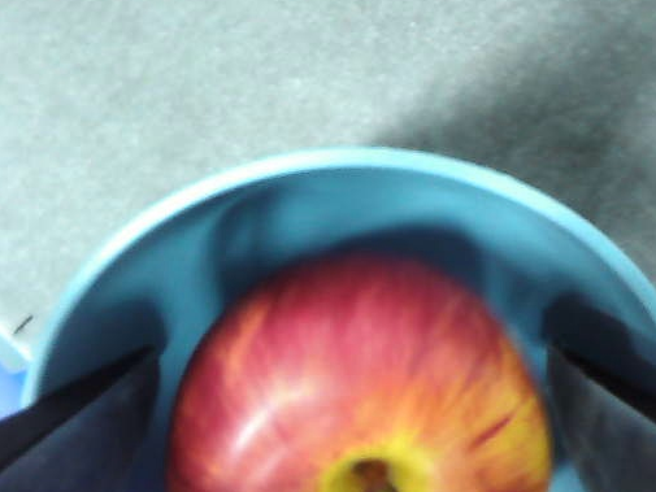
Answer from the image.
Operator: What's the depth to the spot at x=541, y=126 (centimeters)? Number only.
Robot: 14.3
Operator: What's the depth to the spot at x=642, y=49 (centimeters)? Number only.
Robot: 13.6
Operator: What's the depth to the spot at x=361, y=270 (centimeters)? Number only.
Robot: 10.1
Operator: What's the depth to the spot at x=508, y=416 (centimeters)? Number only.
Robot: 9.4
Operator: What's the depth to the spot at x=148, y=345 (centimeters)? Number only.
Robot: 12.8
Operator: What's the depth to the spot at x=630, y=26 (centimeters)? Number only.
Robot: 13.6
